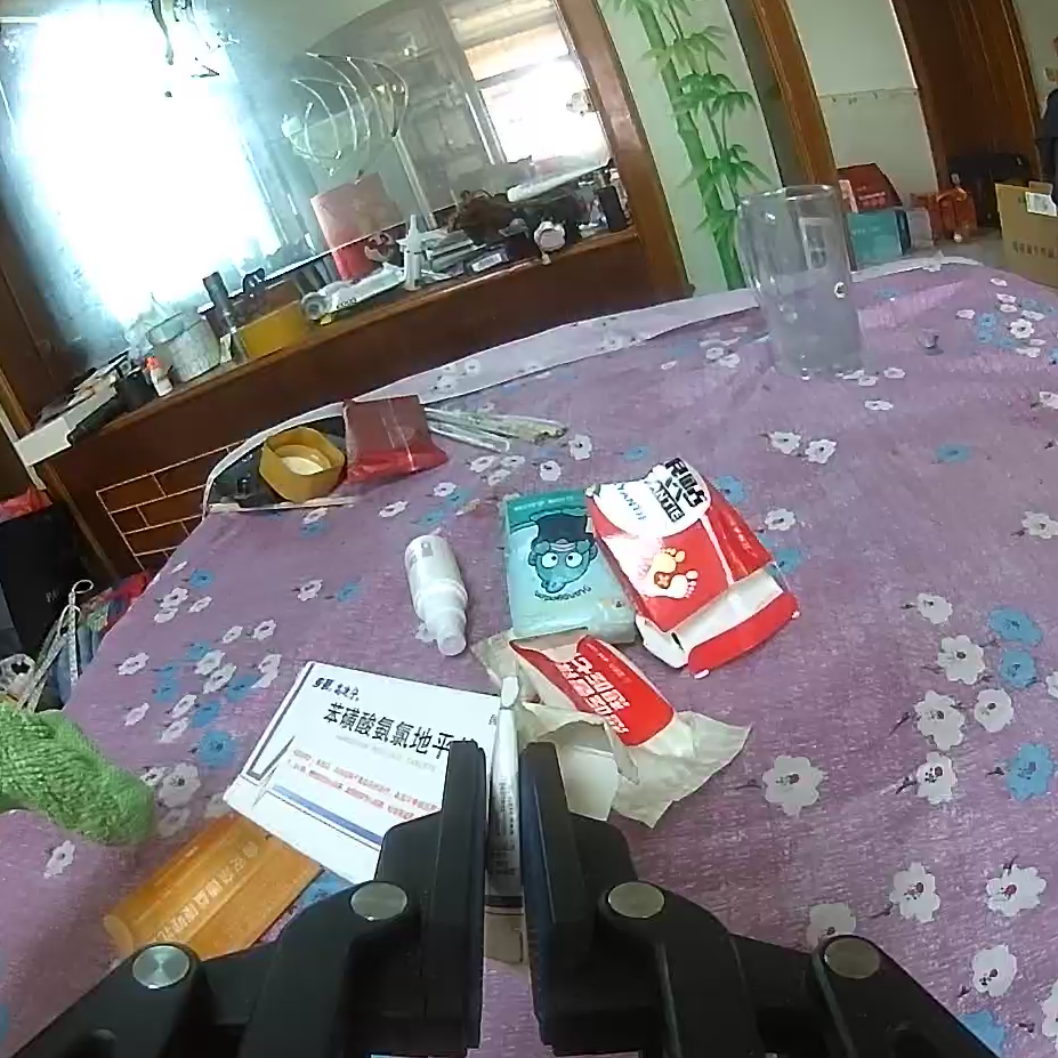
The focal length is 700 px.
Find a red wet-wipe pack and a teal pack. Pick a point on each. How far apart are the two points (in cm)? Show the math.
Red wet-wipe pack: at (694, 570), depth ≈ 28.9 cm
Teal pack: at (560, 580), depth ≈ 31.8 cm
Gap across the image ≈ 5.5 cm
Depth gap = 31.8 − 28.9 = 2.9 cm
Distance = √(gap across the image² + depth gap²) = √(5.5² + 2.9²) = 6.2 cm
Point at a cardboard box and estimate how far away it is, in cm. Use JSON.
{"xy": [1030, 215], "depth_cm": 219.8}
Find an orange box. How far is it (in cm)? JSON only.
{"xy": [231, 879], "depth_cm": 25.4}
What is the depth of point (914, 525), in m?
0.323
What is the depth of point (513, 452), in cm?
56.9
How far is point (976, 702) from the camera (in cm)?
22.3
